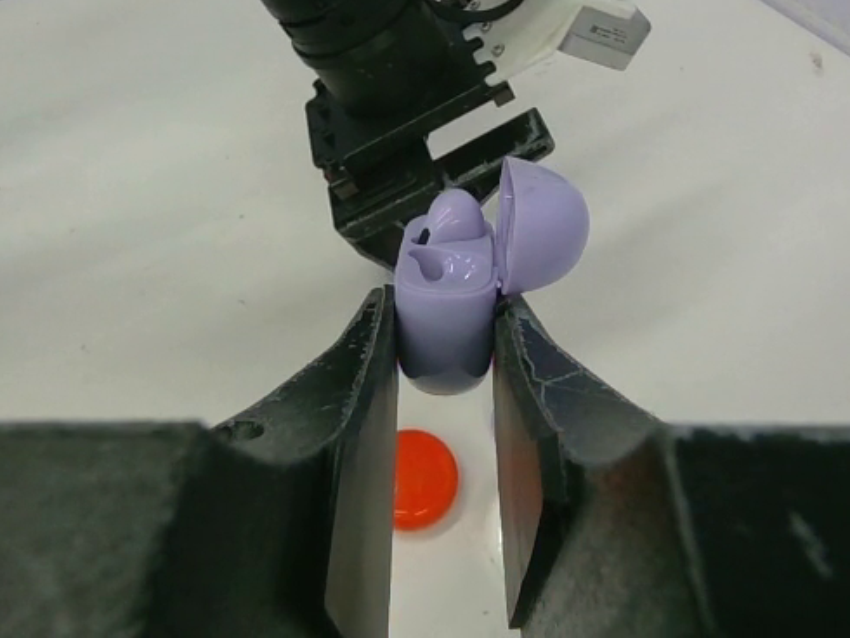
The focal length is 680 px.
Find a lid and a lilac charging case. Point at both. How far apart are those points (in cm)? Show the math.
Lid: pixel (545, 214), depth ≈ 12.8 cm
Lilac charging case: pixel (455, 266), depth ≈ 13.5 cm
Difference across the image ≈ 2.0 cm
Depth difference = 13.5 - 12.8 = 0.7 cm
Straight-line distance = √(difference across the image² + depth difference²) = √(2.0² + 0.7²) = 2.1 cm
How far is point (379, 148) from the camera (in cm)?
28.8
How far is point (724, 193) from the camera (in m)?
0.48
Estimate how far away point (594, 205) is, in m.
0.47
